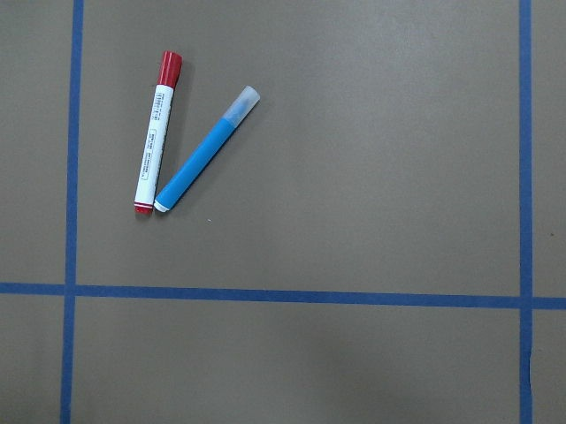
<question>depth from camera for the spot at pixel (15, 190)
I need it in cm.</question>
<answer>37.6 cm</answer>
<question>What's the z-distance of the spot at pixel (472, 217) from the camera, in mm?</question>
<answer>344 mm</answer>
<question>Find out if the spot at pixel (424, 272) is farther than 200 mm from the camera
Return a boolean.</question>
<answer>True</answer>
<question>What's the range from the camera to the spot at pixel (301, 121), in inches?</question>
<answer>14.1 in</answer>
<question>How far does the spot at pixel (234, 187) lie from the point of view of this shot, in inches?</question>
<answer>14.2 in</answer>
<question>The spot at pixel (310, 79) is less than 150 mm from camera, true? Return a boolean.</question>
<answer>False</answer>
